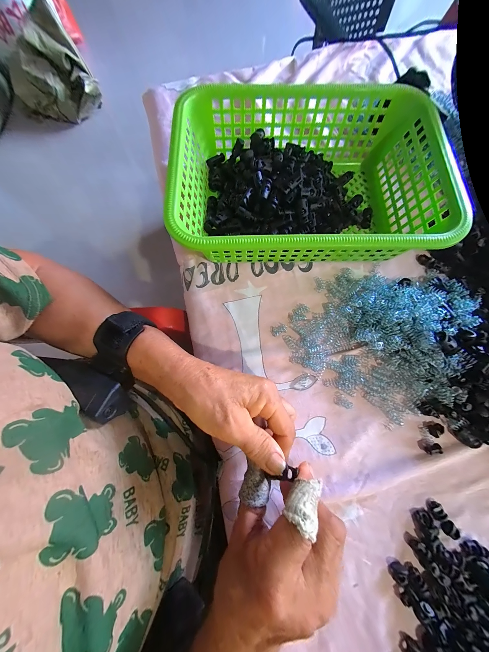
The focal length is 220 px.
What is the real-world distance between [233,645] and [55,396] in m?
0.207

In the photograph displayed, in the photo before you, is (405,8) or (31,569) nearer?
(31,569)

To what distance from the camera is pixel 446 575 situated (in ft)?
0.638

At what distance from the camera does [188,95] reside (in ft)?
0.794

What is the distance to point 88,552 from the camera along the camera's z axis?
0.136m

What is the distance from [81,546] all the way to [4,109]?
4.279ft

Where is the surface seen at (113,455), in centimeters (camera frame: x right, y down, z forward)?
(-10.7, 10.6, 17.7)

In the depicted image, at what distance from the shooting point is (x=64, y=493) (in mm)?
136

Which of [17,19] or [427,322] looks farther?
[17,19]

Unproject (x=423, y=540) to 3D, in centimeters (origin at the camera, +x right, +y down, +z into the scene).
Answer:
(17.2, 20.6, 20.7)

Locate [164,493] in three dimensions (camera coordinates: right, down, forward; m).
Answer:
(-0.073, 0.153, 0.198)

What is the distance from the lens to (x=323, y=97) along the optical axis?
26.0cm

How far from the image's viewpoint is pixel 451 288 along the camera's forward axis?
26.0 cm

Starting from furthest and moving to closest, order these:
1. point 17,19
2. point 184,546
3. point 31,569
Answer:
point 17,19
point 184,546
point 31,569

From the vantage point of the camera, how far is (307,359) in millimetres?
250

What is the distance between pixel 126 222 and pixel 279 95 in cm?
128.6

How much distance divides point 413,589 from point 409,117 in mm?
503

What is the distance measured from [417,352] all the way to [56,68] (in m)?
1.115

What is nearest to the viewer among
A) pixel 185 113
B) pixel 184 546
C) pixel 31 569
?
pixel 31 569

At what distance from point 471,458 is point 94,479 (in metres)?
0.356

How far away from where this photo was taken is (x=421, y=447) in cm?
23.0

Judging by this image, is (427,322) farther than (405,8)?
No

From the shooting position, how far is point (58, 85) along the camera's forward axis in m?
0.654
